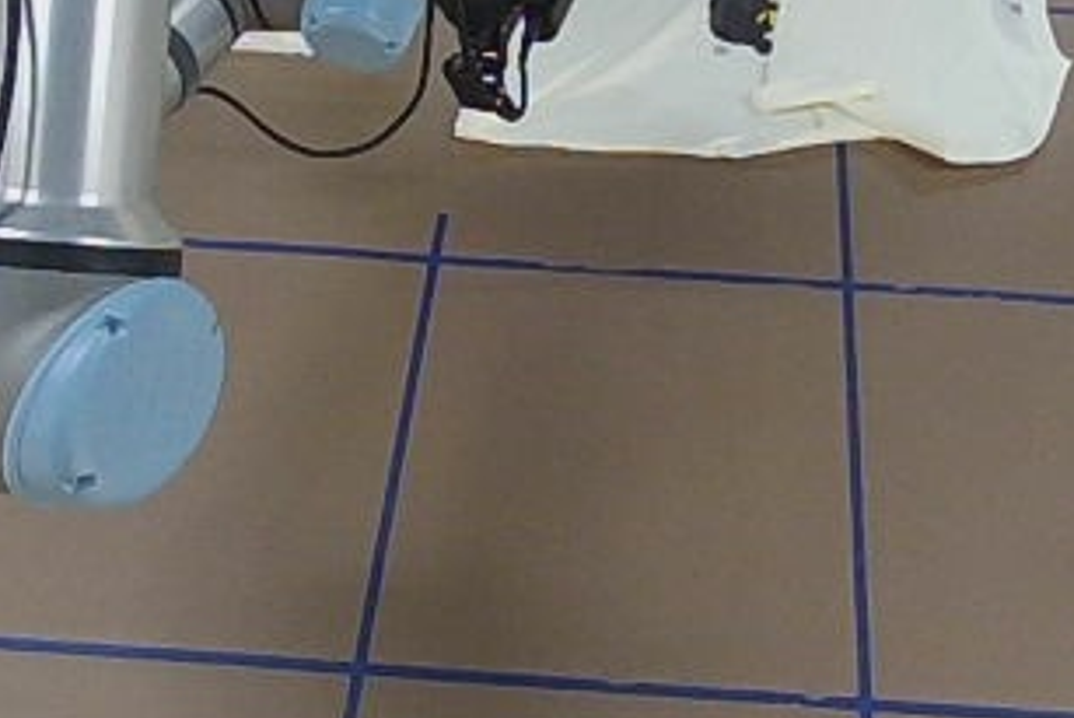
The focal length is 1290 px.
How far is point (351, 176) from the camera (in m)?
1.307
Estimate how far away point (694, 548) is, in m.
1.078
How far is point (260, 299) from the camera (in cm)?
121.8
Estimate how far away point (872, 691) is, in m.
1.006
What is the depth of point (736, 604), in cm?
105.1
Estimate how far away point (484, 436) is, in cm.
113.9
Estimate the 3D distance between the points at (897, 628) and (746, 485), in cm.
17.1
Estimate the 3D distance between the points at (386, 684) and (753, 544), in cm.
31.9
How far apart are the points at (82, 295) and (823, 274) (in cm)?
78.3
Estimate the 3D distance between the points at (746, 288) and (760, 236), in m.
0.065
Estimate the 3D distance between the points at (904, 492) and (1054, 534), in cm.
12.8
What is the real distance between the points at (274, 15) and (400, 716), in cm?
53.4
